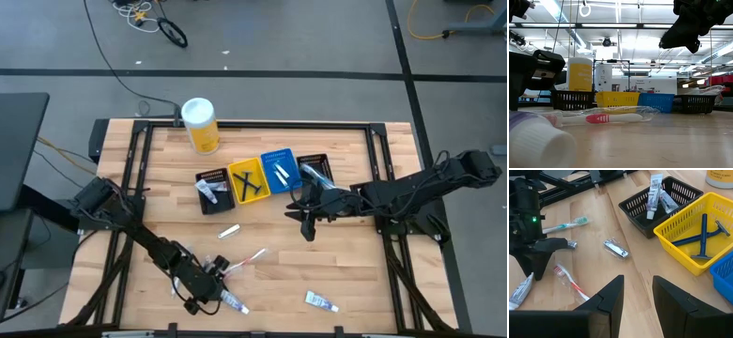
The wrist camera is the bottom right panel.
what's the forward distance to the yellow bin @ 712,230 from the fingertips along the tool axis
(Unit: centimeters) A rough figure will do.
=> Approx. 22 centimeters.
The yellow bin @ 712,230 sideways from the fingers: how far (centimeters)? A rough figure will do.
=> My estimate is 17 centimeters right.
